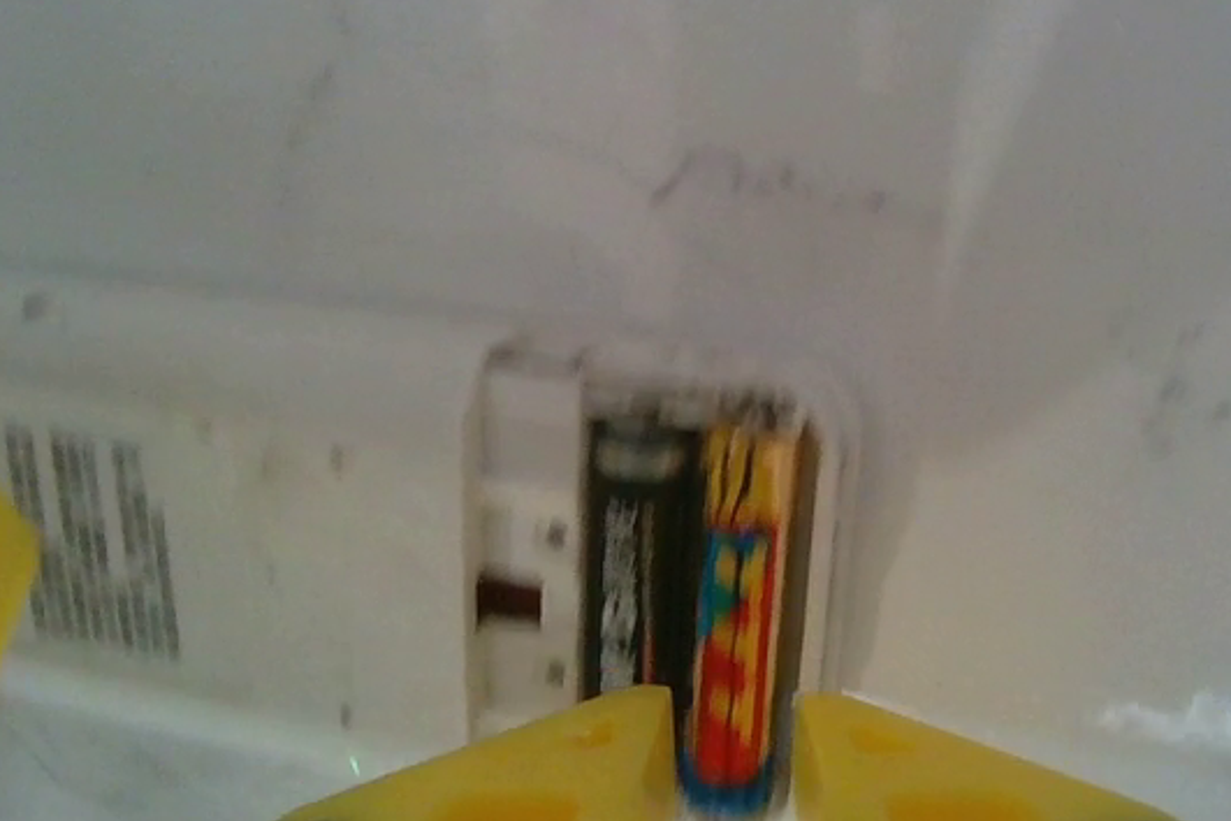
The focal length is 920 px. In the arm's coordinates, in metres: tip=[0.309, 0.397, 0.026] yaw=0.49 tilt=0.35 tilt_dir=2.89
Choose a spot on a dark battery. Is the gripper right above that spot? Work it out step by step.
Dark battery: pixel (627, 562)
Where the gripper would land: (735, 735)
Error right in the image ≈ -0.010 m
Error up in the image ≈ 0.019 m
Image right, in the arm's axes = (cos(yaw), sin(yaw)) = (cos(0.49), sin(0.49)) = (0.882, 0.471)
Image up, in the arm's axes = (-sin(yaw), cos(yaw)) = (-0.471, 0.882)
Move = error right × image right + error up × image up = -0.010 × (0.882, 0.471) + 0.019 × (-0.471, 0.882) = (-0.018, 0.012) m
New position = tip + move = (0.309, 0.397) + (-0.018, 0.012) = (0.291, 0.409) m
Distance to move = √((-0.018)² + 0.012²) = 0.022 m
Lined up (within 0.02 m)? 0.022 ≥ 0.02, so no
